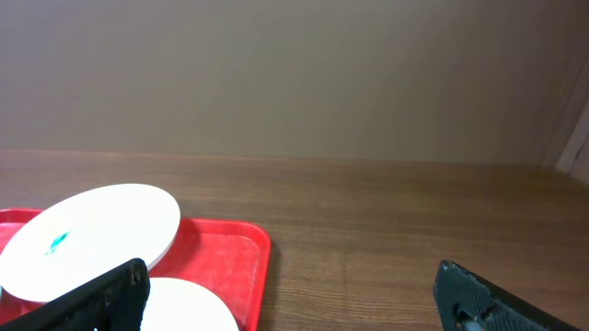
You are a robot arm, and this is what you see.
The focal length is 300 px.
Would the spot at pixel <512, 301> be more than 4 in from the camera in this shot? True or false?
False
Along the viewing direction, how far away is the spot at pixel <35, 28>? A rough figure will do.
54 cm
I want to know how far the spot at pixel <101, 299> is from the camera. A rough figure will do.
7 cm
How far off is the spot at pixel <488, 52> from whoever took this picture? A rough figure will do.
53 cm
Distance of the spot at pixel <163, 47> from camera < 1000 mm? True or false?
True
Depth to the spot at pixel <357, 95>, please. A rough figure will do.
57 cm
